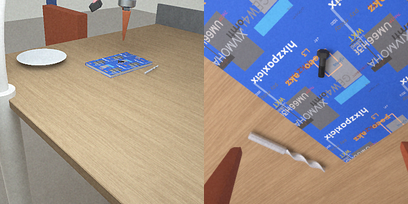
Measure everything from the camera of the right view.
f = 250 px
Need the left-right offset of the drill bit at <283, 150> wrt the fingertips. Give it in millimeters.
40 millimeters to the left
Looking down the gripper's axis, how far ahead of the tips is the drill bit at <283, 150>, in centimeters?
10.3 centimeters
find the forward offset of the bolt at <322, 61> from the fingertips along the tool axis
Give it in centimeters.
9.6 centimeters
